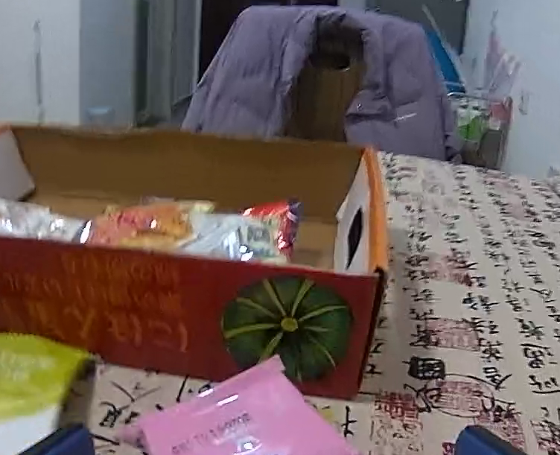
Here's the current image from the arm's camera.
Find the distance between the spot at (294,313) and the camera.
0.24 metres

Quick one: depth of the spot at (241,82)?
1.24 metres

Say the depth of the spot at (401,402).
0.26 metres

